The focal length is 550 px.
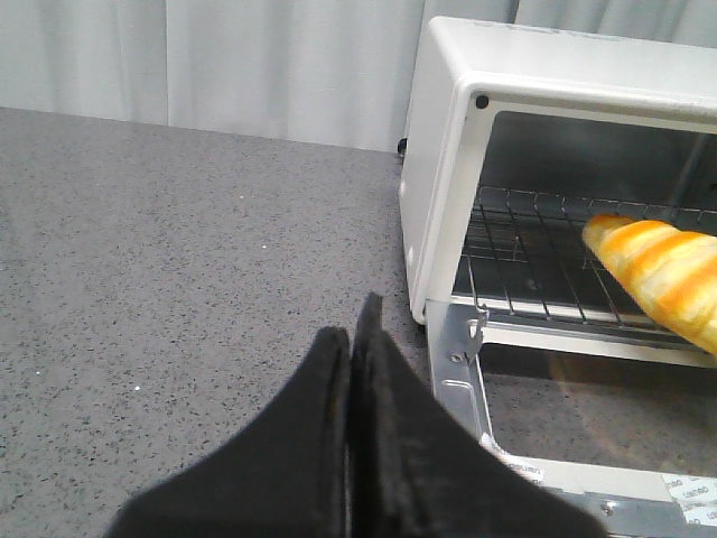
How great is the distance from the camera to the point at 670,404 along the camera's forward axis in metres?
0.389

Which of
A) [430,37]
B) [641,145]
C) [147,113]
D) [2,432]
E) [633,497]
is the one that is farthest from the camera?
[147,113]

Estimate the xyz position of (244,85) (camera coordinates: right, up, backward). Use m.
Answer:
(-0.146, 0.202, -0.702)

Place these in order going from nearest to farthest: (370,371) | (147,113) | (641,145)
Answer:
1. (370,371)
2. (641,145)
3. (147,113)

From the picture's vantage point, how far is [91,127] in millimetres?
703

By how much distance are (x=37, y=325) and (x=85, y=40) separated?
434 millimetres

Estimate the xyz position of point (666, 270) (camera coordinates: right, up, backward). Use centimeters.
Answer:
(18.6, -1.6, -33.6)

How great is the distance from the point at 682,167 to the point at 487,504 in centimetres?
53.6

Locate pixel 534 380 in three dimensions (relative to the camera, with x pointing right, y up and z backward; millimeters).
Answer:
(125, -97, -394)

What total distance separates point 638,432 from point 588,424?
3.2cm

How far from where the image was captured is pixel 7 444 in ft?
1.010

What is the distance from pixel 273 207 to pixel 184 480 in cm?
52.2

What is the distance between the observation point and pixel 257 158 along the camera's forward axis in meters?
0.677

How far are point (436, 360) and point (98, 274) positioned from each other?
0.929 feet

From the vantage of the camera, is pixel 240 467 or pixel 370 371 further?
pixel 370 371

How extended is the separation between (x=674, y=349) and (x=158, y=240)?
1.387 ft

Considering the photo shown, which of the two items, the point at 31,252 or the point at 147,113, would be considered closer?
the point at 31,252

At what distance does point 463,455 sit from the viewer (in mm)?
72

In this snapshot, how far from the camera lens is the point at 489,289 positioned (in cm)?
41.8

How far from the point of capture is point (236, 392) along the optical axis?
35.7cm

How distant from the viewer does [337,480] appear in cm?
7.5

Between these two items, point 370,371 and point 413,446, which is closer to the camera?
point 413,446

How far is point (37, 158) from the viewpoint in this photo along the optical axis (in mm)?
611
